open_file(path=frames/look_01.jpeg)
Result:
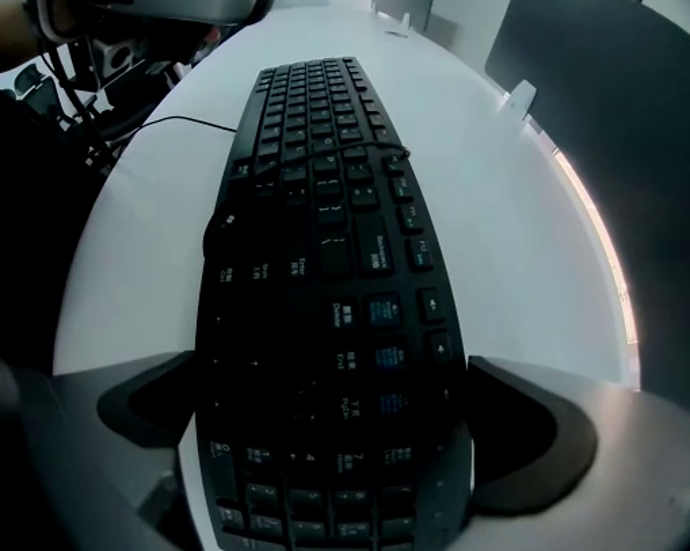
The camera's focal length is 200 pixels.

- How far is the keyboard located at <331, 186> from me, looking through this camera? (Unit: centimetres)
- 11.4 cm
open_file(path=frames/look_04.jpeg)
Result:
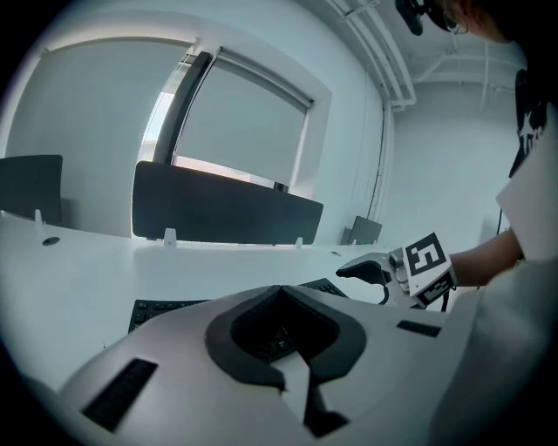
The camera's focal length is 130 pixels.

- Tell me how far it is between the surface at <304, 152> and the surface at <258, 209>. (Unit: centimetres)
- 58.2 cm
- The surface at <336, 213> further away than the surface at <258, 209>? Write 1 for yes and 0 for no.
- 1
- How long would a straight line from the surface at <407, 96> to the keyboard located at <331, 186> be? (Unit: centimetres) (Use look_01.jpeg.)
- 20.8 cm
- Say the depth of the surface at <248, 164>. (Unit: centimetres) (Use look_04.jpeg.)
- 68.9 cm
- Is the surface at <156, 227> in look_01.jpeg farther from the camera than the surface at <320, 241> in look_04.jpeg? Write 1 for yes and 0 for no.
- 0
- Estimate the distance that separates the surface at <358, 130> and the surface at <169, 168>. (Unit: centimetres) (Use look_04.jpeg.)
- 133.3 cm
